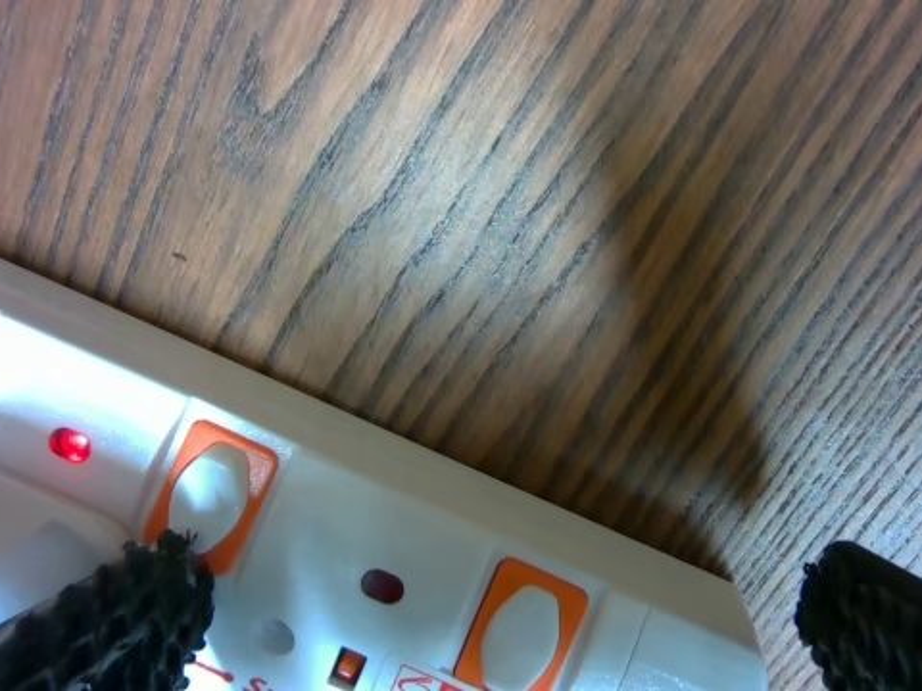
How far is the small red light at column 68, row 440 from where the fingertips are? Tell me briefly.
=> Measured from the fingertips, the small red light at column 68, row 440 is 7.4 centimetres away.
